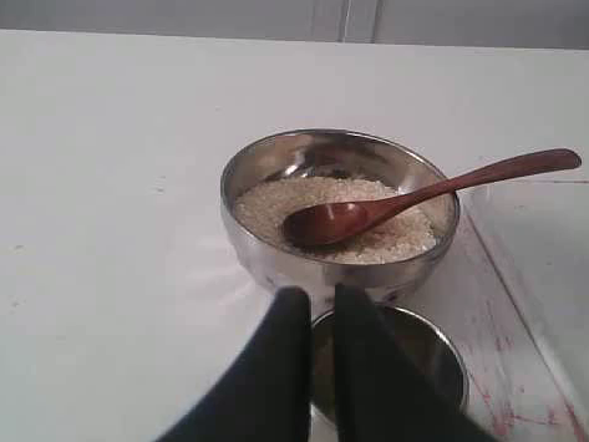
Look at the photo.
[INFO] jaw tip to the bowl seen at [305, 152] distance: 351 mm
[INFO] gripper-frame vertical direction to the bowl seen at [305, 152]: down
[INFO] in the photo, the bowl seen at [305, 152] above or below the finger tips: above
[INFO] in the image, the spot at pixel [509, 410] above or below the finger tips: below
